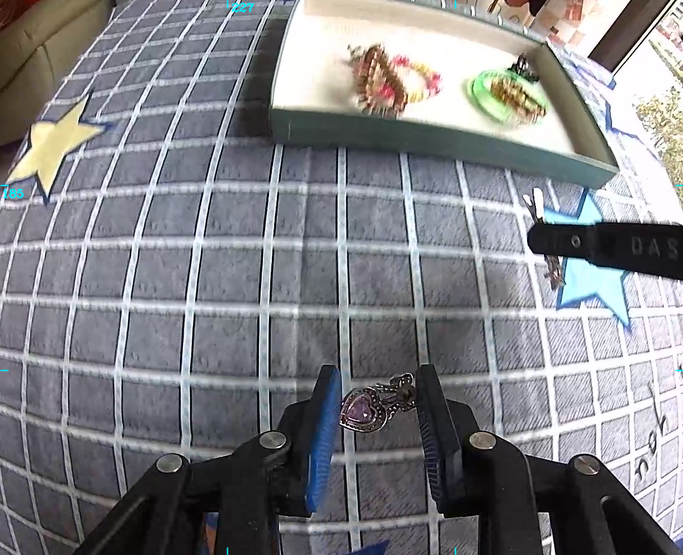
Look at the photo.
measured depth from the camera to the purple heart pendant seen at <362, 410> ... 11.9 cm
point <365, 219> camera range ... 20.8 cm
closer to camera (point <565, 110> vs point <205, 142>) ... point <205, 142>
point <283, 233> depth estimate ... 19.9 cm
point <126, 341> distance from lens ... 16.6 cm
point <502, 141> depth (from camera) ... 20.8 cm
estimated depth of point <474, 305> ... 19.6 cm
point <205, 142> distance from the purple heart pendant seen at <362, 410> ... 20.3 cm
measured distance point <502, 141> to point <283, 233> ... 16.0 cm
